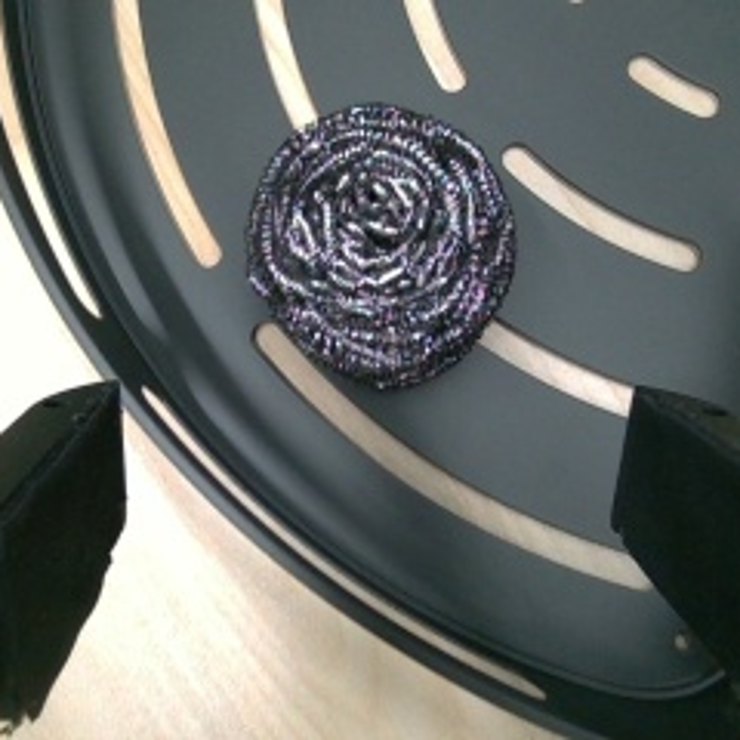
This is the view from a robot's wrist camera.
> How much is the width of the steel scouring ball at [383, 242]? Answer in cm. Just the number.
5.8
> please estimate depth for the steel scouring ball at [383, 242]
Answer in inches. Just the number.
5.5
